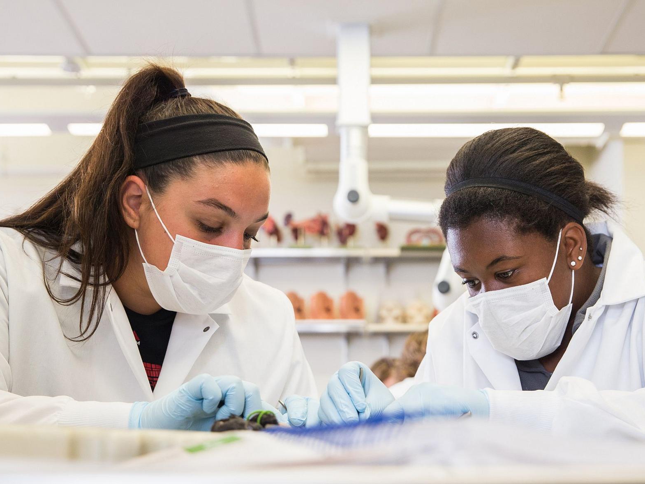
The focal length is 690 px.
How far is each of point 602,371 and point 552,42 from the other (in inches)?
114

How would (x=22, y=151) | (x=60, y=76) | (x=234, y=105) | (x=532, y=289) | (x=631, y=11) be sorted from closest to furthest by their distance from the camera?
(x=532, y=289)
(x=631, y=11)
(x=234, y=105)
(x=60, y=76)
(x=22, y=151)

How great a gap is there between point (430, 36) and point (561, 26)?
0.73m

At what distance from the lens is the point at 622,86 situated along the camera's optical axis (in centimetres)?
438

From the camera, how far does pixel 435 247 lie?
19.8 feet

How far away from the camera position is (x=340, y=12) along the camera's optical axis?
3736 mm

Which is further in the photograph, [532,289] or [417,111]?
[417,111]

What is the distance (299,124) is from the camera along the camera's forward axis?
13.0 feet

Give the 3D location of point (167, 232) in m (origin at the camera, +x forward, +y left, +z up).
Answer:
(1.63, 0.36, 0.02)

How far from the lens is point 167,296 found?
166cm

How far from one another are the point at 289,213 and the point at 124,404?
5.07m

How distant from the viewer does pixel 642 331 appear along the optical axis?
1573 millimetres

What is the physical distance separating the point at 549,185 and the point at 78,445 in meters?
1.30

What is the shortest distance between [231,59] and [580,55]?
106 inches

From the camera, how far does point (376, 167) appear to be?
652 cm

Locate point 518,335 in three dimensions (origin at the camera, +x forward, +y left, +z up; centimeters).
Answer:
(168, -48, -23)

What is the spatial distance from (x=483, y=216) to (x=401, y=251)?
14.7 ft

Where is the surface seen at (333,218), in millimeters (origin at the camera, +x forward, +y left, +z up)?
(6498, -102, 224)

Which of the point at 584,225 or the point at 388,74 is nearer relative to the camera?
the point at 584,225

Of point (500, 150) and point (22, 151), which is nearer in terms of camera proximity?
point (500, 150)

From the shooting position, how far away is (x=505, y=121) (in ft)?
12.5

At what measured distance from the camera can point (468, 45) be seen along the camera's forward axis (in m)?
4.08

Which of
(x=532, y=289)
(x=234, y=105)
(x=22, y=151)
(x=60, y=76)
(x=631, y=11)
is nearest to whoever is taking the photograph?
(x=532, y=289)
